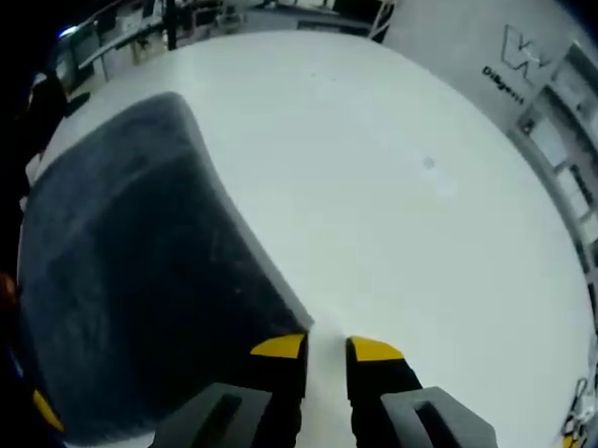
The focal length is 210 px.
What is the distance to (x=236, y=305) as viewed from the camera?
121mm

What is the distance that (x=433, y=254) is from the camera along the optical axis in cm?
15.6

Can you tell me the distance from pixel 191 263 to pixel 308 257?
0.262ft

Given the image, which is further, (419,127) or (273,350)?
(419,127)

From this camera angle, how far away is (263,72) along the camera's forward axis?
11.17 inches

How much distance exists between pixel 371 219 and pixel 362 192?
2.7cm

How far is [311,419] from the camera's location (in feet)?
0.30

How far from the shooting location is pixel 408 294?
137 mm

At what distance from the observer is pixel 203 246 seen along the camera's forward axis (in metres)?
0.13

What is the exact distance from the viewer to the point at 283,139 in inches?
7.83

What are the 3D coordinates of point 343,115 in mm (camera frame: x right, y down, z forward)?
(51, -135, 236)

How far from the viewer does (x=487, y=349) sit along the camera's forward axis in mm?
114

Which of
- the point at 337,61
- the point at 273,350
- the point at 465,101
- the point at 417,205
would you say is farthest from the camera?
the point at 465,101

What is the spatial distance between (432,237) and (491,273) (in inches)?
3.58

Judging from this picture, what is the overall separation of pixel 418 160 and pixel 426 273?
138 mm

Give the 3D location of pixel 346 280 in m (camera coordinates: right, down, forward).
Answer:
(0.031, 0.038, 0.138)

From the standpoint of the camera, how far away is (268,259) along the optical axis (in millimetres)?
139

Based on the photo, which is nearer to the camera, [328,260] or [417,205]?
[328,260]

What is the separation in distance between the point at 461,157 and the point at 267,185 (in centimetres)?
28.7

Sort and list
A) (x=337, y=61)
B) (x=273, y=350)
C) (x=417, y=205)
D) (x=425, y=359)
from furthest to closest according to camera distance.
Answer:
1. (x=337, y=61)
2. (x=417, y=205)
3. (x=425, y=359)
4. (x=273, y=350)

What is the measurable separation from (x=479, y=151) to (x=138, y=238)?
0.50m

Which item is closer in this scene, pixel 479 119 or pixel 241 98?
pixel 241 98

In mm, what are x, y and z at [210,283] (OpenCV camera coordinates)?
(-57, 36, 124)
